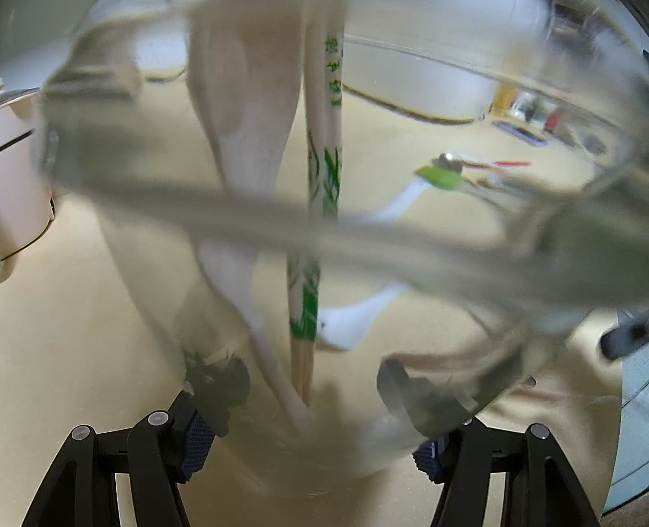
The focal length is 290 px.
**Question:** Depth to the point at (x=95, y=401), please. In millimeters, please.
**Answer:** Around 114 mm

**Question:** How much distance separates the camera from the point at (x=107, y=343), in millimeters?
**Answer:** Around 147 mm

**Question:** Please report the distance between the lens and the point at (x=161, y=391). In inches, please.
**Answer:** Around 5.2 in

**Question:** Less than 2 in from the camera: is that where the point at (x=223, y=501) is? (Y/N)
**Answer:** N

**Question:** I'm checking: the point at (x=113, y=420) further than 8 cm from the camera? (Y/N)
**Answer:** Y

